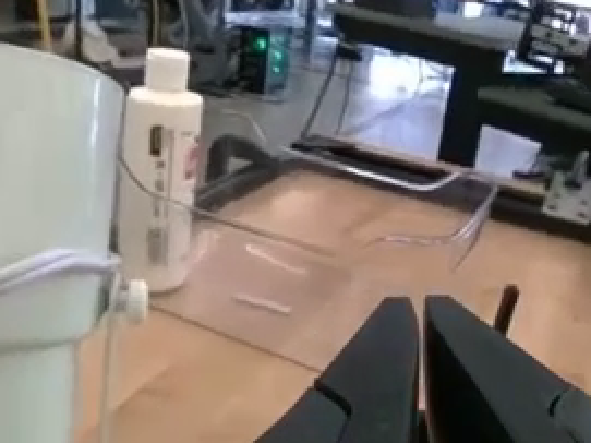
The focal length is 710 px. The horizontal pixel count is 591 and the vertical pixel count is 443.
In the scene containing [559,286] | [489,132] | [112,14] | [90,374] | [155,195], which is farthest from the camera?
[112,14]

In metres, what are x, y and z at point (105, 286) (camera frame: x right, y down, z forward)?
(-0.067, 0.023, 0.260)

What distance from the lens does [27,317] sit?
0.225m

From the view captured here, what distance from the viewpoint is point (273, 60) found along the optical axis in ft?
15.855

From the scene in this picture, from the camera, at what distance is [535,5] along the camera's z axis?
58.0cm

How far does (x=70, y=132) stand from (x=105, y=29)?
15.380 ft

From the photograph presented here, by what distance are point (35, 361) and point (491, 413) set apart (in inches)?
7.77

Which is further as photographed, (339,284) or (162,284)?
(339,284)

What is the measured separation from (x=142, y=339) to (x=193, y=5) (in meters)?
4.473

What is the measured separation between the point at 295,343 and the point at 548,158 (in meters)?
0.743

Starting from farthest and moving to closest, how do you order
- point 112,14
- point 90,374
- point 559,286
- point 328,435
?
point 112,14 → point 559,286 → point 90,374 → point 328,435

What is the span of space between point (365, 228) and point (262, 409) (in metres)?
0.300

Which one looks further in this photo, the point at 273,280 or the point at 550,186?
the point at 550,186

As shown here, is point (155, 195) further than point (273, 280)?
No

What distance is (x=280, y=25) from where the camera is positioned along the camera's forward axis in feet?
16.020

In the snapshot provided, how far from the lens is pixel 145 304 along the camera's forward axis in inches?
10.67

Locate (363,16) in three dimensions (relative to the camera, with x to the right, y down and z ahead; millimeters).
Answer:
(131, -395, 1342)

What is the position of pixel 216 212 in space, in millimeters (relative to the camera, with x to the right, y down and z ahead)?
(-71, -8, 657)

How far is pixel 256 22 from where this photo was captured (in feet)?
15.808

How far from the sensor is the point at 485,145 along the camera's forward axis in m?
1.234

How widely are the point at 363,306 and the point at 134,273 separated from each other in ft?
0.545

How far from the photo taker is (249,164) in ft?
2.486

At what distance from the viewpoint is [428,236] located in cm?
67.2
